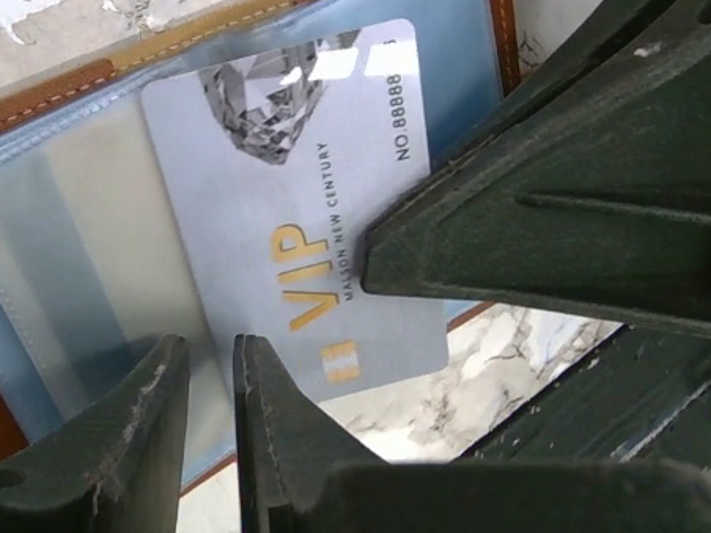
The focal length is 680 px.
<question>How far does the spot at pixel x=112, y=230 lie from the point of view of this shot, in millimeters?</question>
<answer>128 mm</answer>
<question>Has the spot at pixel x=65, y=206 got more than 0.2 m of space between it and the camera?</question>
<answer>no</answer>
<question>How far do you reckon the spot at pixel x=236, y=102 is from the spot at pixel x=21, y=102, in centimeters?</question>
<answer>4.1 cm</answer>
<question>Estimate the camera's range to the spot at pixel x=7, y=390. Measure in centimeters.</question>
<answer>12.2 cm</answer>
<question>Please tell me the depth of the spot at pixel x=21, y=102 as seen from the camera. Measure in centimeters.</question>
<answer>11.6 cm</answer>
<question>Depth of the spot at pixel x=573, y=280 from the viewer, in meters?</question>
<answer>0.153 m</answer>
